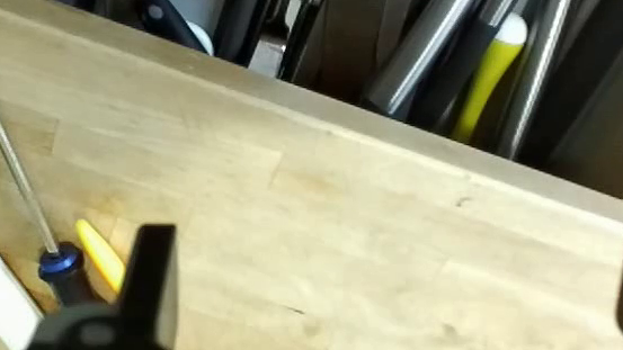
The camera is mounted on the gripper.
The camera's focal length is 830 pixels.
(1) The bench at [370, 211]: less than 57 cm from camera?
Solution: Yes.
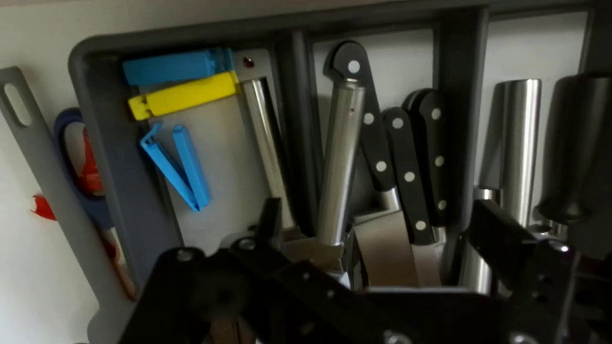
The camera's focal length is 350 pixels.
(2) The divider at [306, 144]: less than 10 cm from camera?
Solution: No.
